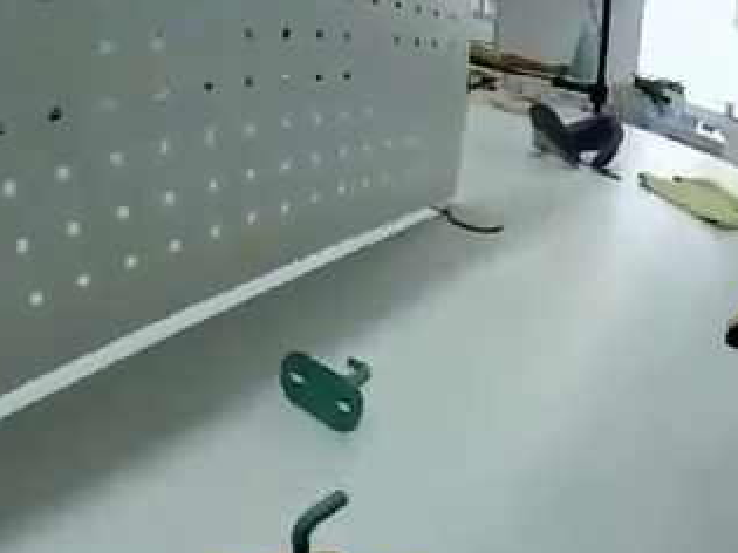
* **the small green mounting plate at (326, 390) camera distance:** 20 centimetres
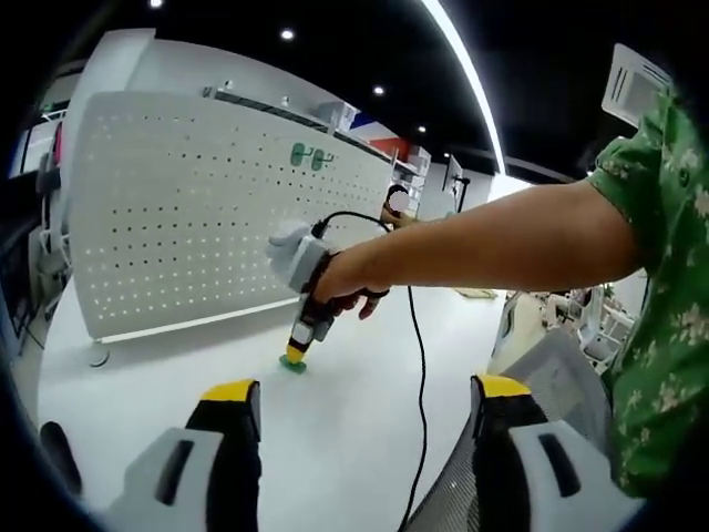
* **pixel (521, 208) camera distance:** 16 centimetres
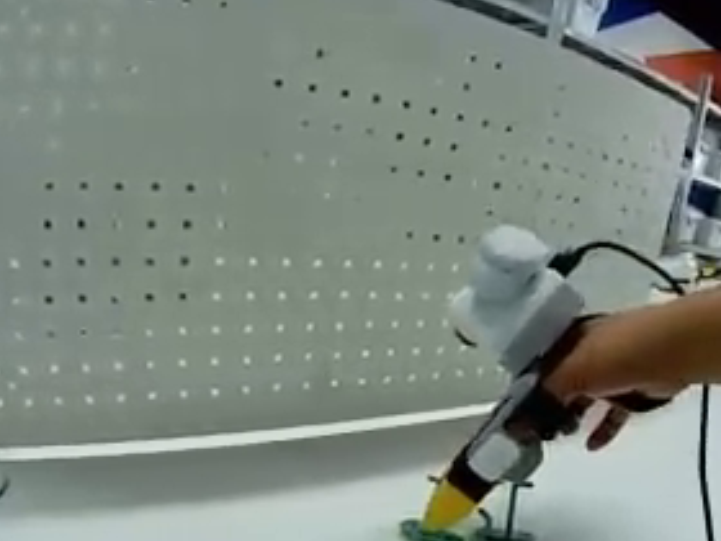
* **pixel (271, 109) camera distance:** 37 centimetres
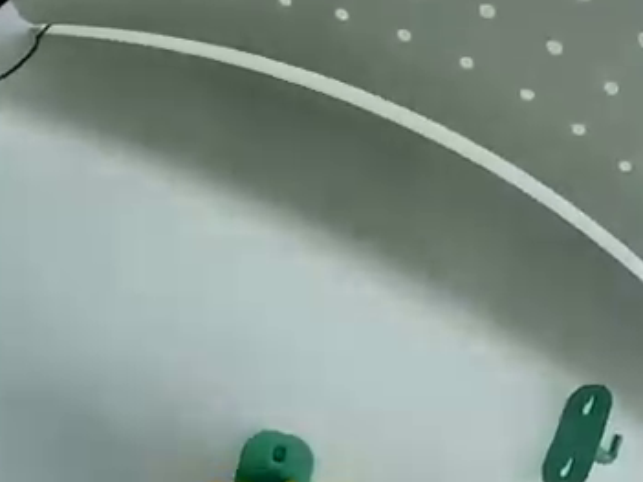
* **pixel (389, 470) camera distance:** 12 centimetres
